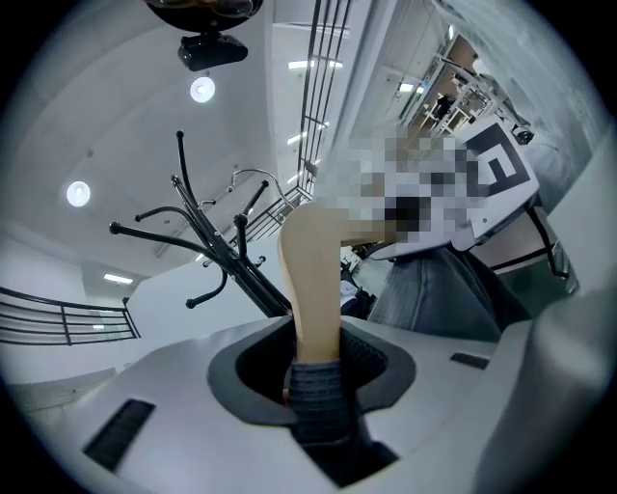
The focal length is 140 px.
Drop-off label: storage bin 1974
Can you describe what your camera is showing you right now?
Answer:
I'm looking through a round fisheye view at a bright indoor space with white walls, ceiling lights and dark metal railings. A black rack with branching arms stands to the left, and a smooth tan object rises from the dark gripper in the middle. On the right there is a blurred-out patch next to a white panel with a black square marker.
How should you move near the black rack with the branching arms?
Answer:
Slowly, without snagging its arms.
Ranking the spot at (280, 279) and the black coat rack at (208, 241) by distance from the camera, which comes out farther?
Answer:
the spot at (280, 279)
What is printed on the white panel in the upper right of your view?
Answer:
A black square marker pattern.
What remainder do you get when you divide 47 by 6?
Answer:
Dividing 47 by 6 leaves a remainder of 5.
Tell me how far into the scene the spot at (215, 217) sits, measured from the camera.
Answer:
5.36 meters
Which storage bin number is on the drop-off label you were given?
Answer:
1974
